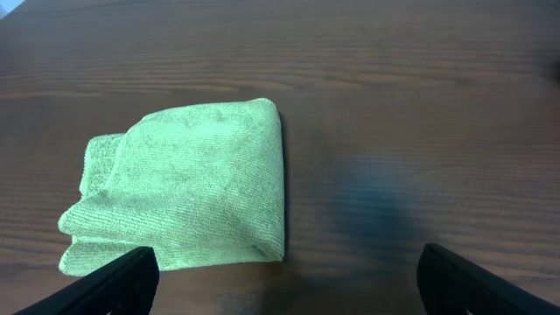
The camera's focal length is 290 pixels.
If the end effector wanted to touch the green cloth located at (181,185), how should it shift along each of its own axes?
Left by 2.7 inches, down by 1.1 inches, forward by 3.7 inches.
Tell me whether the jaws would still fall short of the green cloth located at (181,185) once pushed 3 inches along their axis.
Yep.
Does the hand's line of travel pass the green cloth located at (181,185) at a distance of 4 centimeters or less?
Nope.
